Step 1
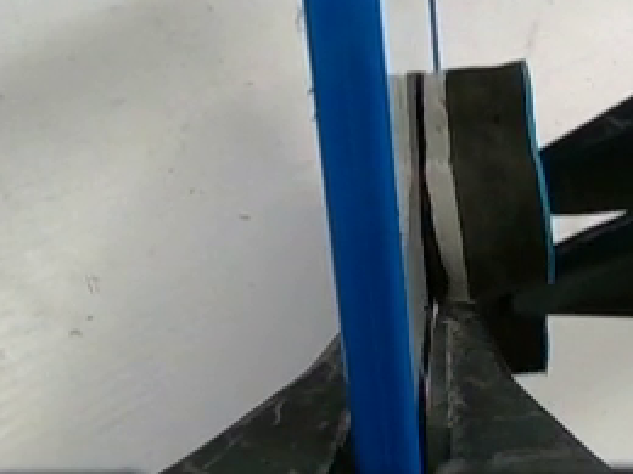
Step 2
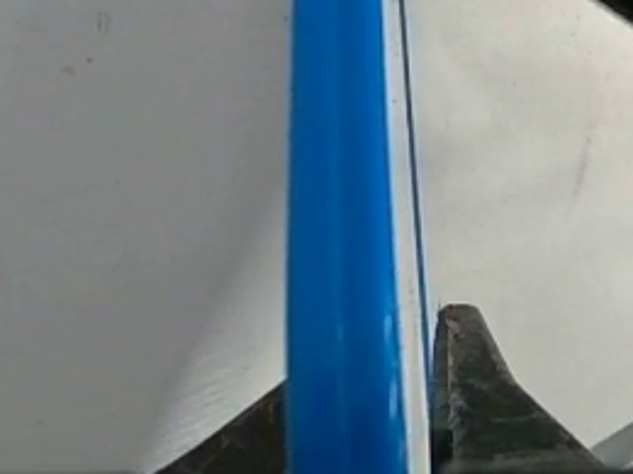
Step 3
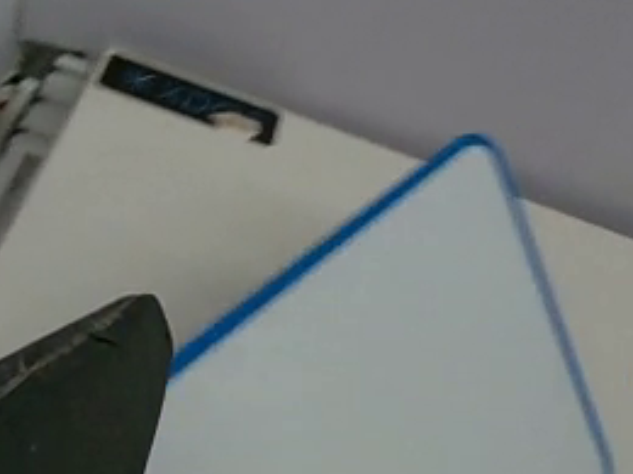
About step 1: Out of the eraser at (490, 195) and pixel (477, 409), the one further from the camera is the eraser at (490, 195).
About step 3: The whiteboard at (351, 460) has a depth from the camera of 364 millimeters.
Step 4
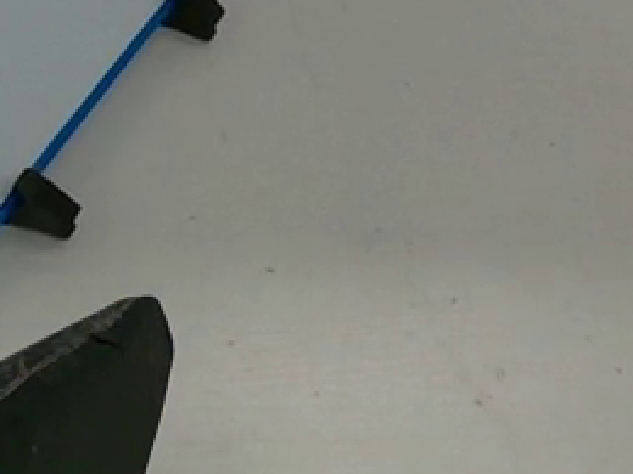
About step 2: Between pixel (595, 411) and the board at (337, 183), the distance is 382 millimeters.
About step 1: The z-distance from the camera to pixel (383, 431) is 84 millimeters.
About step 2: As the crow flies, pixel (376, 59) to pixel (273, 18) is 269 millimeters.
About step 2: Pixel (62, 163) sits 284 millimeters from the camera.
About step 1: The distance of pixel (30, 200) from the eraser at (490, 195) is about 256 millimeters.
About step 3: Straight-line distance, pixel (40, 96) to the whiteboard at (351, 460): 342 millimeters.
